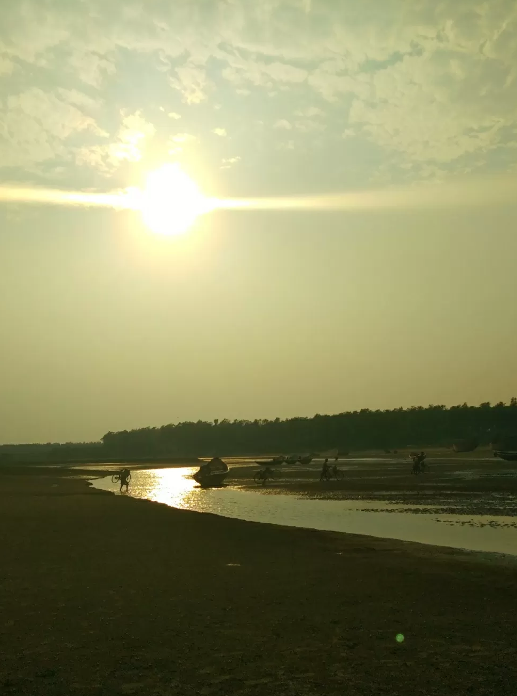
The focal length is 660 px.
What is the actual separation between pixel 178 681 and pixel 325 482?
49195 mm

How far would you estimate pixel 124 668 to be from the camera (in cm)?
932

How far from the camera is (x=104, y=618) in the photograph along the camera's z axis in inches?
476

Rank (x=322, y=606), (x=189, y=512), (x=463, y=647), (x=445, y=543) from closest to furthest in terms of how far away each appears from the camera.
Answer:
(x=463, y=647)
(x=322, y=606)
(x=445, y=543)
(x=189, y=512)

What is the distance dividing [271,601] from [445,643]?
415 cm

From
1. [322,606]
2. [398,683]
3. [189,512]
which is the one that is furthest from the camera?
[189,512]

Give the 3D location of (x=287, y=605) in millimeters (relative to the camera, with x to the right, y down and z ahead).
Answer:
(575, 5122, 13153)

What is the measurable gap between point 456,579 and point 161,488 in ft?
154

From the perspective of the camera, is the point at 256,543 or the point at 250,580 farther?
the point at 256,543

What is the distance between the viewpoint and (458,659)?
9.54m

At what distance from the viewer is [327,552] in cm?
1987

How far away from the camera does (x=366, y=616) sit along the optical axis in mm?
12111

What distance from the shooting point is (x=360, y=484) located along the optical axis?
5449 cm

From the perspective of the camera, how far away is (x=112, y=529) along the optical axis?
26304 millimetres

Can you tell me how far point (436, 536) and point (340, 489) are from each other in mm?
26041

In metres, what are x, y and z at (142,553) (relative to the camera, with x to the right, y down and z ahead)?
(-3.48, 6.20, 19.92)

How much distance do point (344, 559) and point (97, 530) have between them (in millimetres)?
11421

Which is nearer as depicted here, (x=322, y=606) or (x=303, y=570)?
(x=322, y=606)

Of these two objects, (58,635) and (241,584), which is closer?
(58,635)

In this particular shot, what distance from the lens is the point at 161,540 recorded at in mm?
23223

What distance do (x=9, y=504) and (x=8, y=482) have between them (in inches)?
1171

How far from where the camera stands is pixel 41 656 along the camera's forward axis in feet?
32.4

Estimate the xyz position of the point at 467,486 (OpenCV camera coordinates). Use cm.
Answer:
(1460, 972, 4592)
